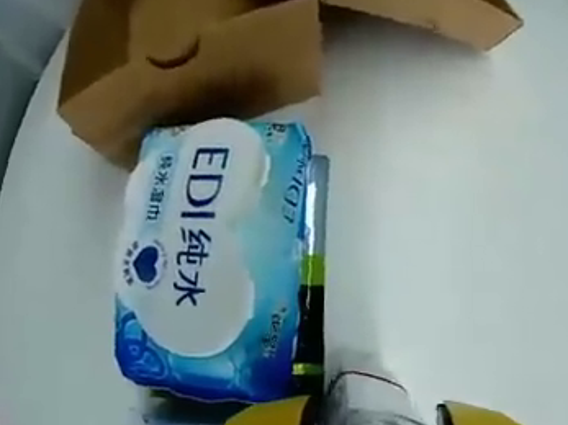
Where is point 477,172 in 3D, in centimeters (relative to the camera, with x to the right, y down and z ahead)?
(12.6, -2.9, 20.2)

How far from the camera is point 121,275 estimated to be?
0.488 ft

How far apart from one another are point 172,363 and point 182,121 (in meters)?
0.141

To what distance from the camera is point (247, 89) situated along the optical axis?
0.663 ft

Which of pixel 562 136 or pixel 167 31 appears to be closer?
pixel 562 136

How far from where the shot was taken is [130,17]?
11.68 inches

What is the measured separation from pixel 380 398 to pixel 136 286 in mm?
113

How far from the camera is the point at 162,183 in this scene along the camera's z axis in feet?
0.525

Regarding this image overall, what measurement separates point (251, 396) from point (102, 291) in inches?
5.71

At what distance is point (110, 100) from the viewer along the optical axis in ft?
0.549

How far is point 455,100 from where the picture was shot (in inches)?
8.62

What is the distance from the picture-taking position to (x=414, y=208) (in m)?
0.202

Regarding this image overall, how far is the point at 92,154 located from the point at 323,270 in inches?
8.41

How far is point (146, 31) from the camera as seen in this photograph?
0.283m

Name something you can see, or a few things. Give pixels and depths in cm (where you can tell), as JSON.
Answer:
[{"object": "blue-and-white wet-wipe pack", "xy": [207, 255], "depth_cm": 14.4}, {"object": "box", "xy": [185, 35]}]

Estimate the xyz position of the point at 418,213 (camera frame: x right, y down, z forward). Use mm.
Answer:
(82, 0, 201)

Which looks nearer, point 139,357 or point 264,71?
point 139,357

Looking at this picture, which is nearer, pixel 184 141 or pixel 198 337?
pixel 198 337
